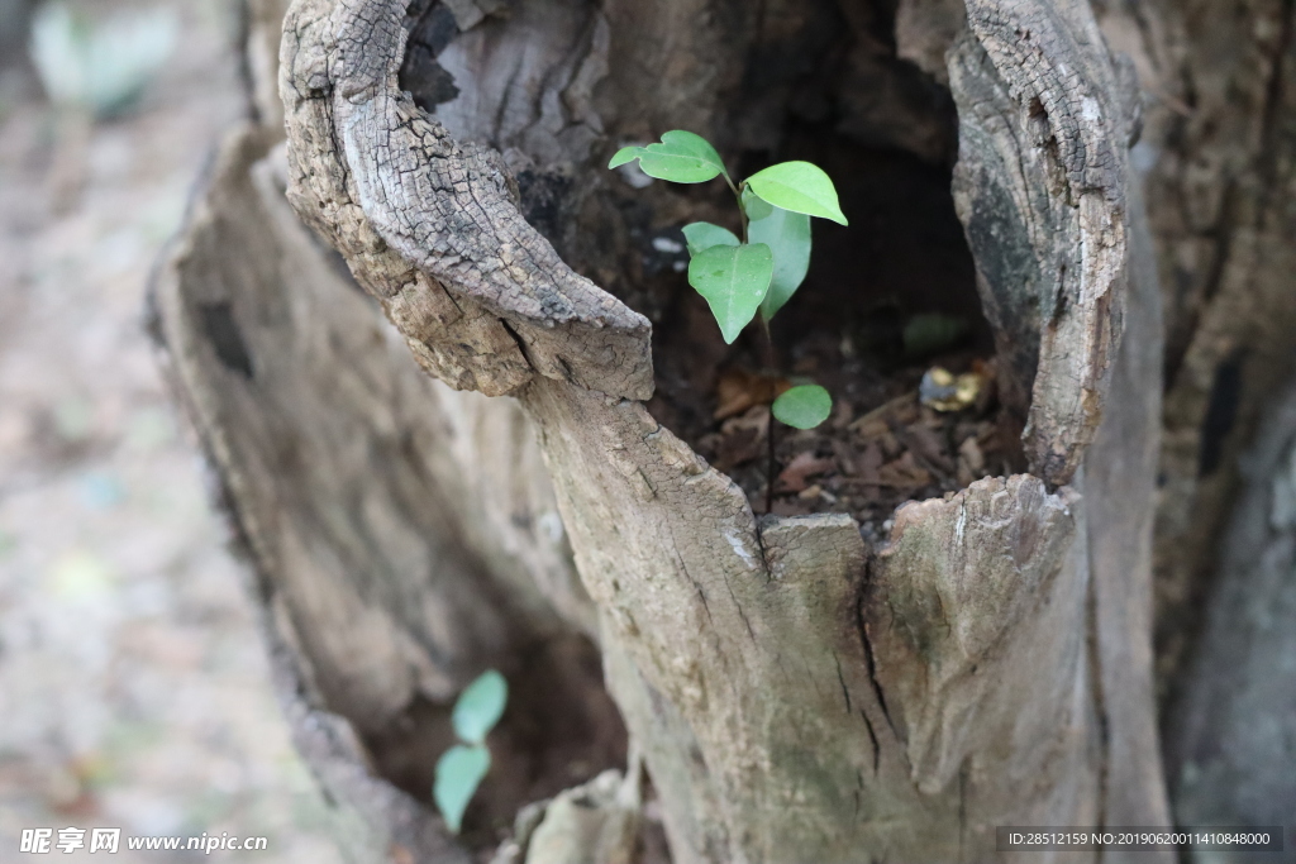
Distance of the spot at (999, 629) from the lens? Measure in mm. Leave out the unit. 401
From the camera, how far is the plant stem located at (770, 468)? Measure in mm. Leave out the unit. 434
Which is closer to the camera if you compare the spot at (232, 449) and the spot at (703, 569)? spot at (703, 569)
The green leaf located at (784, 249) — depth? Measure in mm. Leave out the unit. 413
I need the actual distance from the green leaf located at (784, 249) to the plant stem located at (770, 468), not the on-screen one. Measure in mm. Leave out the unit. 72
